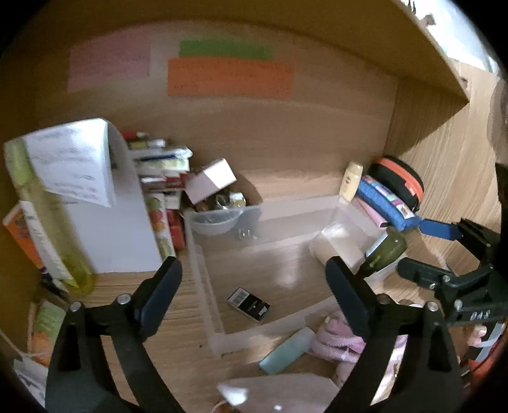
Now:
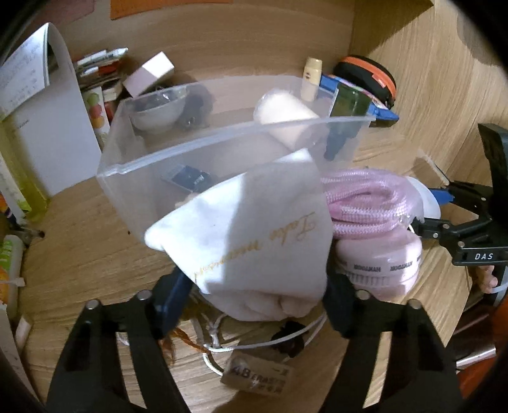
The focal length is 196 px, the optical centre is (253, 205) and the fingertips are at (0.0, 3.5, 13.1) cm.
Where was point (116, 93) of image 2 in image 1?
[178, 202]
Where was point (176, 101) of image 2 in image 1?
[235, 217]
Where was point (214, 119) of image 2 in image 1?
[264, 229]
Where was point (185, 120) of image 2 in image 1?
[240, 231]
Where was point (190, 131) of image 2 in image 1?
[243, 241]
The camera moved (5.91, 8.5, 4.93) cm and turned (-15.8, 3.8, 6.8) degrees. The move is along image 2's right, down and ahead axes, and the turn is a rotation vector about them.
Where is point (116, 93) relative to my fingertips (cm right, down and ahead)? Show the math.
Match in image 1: (178, 202)
Lens distortion: too large to triangulate
Depth by eye ≈ 16.8 cm
Right of the camera ≈ -17.1 cm
Down from the camera ≈ -13.9 cm
From the fingertips = (right, down, depth) - fingertips = (-17.1, -13.9, 16.8) - (0.0, 3.5, 13.1) = (-17.1, -17.4, 3.7) cm
If I closed now, would that point be between the fingertips? no
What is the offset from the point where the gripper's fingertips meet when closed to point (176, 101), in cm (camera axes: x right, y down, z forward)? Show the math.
Match in image 1: (235, 217)
Lens distortion: too large to triangulate
Depth by eye ≈ 21.4 cm
Right of the camera ≈ -10.1 cm
Down from the camera ≈ -13.5 cm
From the fingertips = (right, down, depth) - fingertips = (-10.1, -13.5, 21.4) - (0.0, 3.5, 13.1) = (-10.1, -17.0, 8.3) cm
If I closed now, would that point be between the fingertips? no
